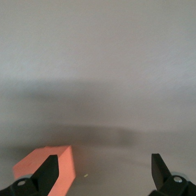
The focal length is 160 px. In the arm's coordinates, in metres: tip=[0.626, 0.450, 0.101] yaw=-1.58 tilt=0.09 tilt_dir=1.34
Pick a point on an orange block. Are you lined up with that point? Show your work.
Orange block: pixel (34, 165)
Going straight down, the gripper lands at: (113, 128)
Error right in the image ≈ -0.108 m
Error up in the image ≈ -0.038 m
Image right, in the arm's axes = (cos(yaw), sin(yaw)) = (cos(-1.58), sin(-1.58)) = (-0.009, -1.000)
Image up, in the arm's axes = (-sin(yaw), cos(yaw)) = (1.000, -0.009)
Move = error right * image right + error up * image up = -0.108 * (-0.009, -1.000) + (-0.038) * (1.000, -0.009) = (-0.037, 0.108) m
Goal = tip + move = (0.626, 0.450) + (-0.037, 0.108) = (0.589, 0.558) m
Distance to move = sqrt((-0.037)^2 + 0.108^2) = 0.114 m
Lined up (within 0.02 m)? 0.114 >= 0.02, so no
